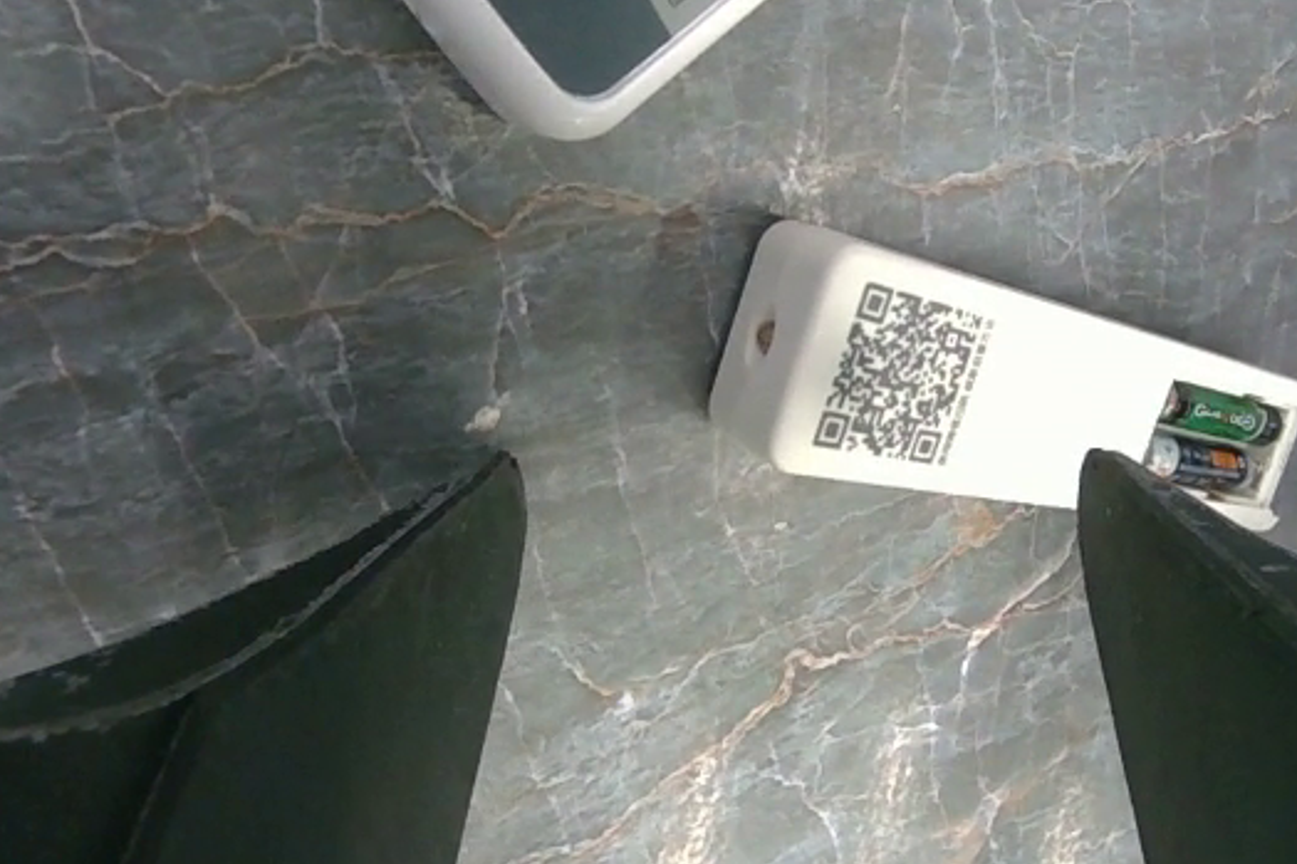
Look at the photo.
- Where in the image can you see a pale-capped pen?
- I can't tell, because I don't see any pale-capped pen.
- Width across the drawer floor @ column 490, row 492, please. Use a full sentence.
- I can't spot any drawer floor.
